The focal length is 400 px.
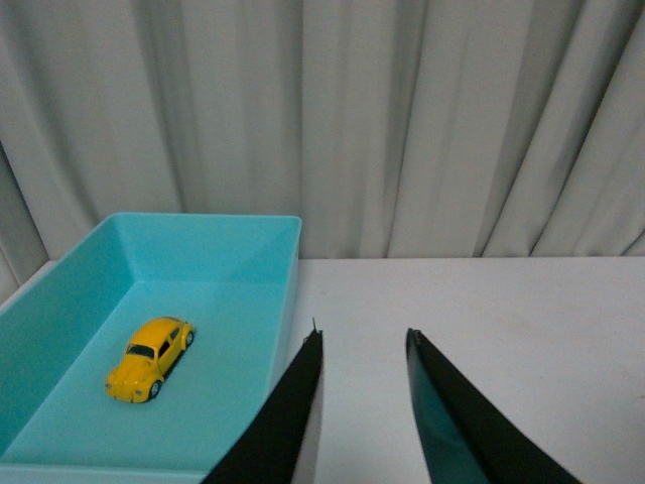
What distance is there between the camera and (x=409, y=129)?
47.7cm

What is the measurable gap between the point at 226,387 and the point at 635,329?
0.49 m

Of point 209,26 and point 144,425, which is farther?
point 209,26

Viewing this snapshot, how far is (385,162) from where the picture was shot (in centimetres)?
51.1

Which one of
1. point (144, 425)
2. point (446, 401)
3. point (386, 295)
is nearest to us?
point (446, 401)

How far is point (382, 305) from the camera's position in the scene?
513mm

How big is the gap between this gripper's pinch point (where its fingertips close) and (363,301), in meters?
0.42

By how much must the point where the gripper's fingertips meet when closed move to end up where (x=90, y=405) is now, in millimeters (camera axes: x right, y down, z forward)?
(-231, 130, 279)

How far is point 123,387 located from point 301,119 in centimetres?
34.5

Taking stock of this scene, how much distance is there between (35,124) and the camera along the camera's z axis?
473 millimetres

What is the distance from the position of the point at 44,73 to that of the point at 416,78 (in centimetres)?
42.4

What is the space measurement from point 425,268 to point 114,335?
16.32 inches

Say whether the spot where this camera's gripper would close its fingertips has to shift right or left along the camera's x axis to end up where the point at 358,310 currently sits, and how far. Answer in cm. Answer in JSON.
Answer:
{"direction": "right", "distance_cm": 3.6}

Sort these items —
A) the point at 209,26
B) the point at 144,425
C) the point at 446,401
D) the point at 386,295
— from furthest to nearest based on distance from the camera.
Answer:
1. the point at 386,295
2. the point at 209,26
3. the point at 144,425
4. the point at 446,401

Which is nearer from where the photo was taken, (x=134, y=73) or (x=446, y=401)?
(x=446, y=401)

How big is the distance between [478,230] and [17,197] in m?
0.64

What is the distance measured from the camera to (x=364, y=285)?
546mm

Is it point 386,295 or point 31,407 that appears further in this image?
point 386,295

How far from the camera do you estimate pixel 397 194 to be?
539mm

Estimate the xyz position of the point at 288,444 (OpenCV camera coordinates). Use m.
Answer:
(-0.005, 0.031, 0.064)

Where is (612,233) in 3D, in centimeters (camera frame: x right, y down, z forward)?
(42.5, -2.1, 58.4)

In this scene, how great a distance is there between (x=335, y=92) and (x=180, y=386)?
1.165ft

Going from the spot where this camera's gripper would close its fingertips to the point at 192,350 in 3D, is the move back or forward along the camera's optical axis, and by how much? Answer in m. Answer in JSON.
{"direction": "forward", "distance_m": 0.339}

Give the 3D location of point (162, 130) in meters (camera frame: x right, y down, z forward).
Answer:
(-0.192, -0.142, 0.483)

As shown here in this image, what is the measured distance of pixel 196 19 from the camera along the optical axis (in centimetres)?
42.0

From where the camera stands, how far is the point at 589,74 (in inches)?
17.89

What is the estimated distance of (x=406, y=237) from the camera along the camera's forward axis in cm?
57.7
